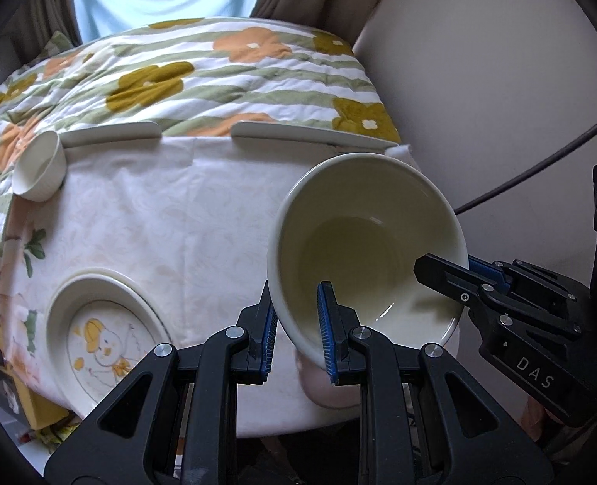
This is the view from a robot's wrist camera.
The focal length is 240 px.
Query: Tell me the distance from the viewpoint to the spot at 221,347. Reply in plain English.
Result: The z-distance from the camera to the spot at 221,347 is 6.9 cm.
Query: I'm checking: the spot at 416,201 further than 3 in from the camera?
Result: Yes.
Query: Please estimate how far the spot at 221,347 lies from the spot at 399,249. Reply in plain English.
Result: Measured point to point, the spot at 221,347 and the spot at 399,249 are 11.6 cm apart.
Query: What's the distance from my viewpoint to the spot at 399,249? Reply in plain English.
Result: The spot at 399,249 appears at a camera distance of 13.9 cm.
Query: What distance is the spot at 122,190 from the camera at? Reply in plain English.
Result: From where the picture was taken, the spot at 122,190 is about 23.9 cm away.
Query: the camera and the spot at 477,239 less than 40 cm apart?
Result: No.
